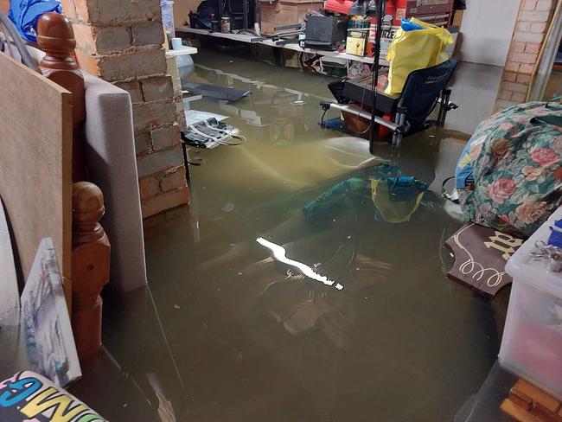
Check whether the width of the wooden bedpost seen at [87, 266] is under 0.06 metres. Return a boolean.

False

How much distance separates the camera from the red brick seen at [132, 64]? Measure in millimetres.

The red brick seen at [132, 64] sits about 2016 millimetres away.

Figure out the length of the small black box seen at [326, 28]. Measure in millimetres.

287 millimetres, roughly.

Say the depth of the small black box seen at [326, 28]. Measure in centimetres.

411.3 centimetres from the camera.

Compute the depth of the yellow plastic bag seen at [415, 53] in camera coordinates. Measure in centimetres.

Depth: 279.2 centimetres.

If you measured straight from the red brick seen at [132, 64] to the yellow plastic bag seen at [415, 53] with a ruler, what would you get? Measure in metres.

Roughly 1.392 metres.

